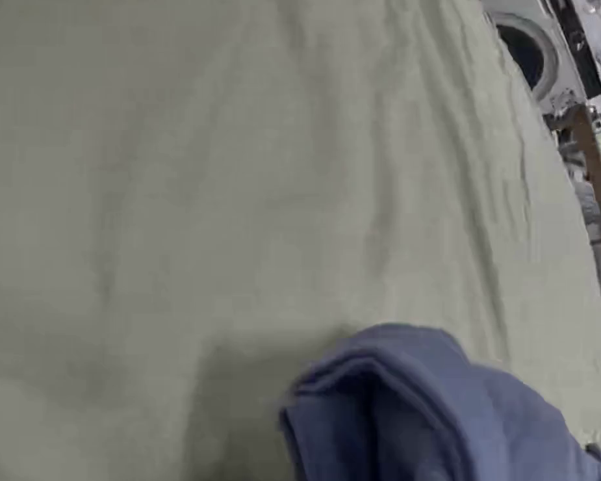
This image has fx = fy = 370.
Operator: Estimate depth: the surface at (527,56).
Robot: I'd estimate 1204mm.
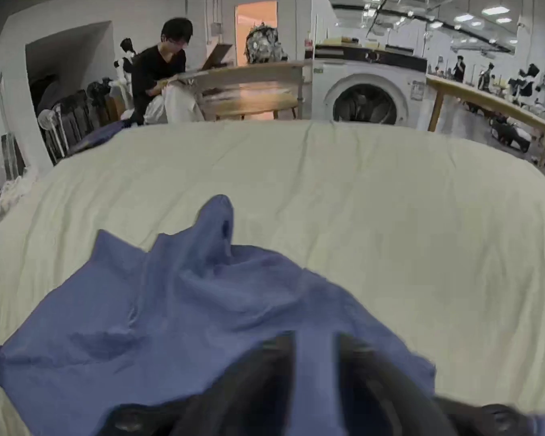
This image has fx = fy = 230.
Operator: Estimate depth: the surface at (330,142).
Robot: I'd estimate 502mm.
